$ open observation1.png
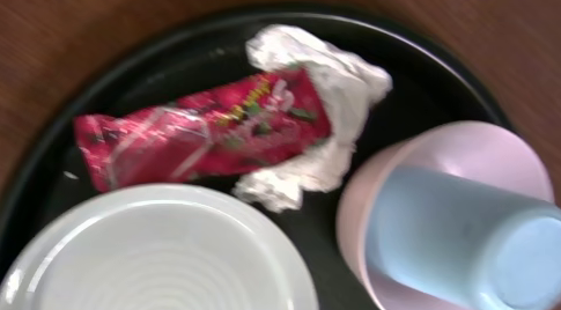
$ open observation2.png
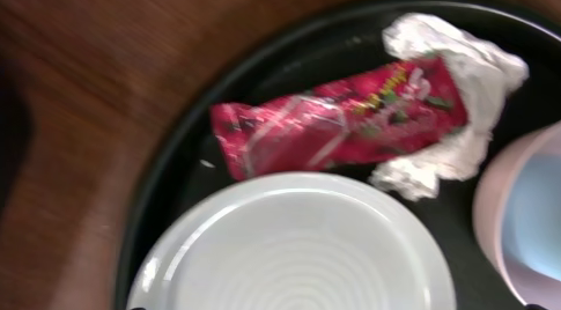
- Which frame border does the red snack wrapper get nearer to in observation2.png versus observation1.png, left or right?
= right
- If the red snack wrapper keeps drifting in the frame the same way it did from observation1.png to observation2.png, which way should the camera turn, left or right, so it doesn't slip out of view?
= right
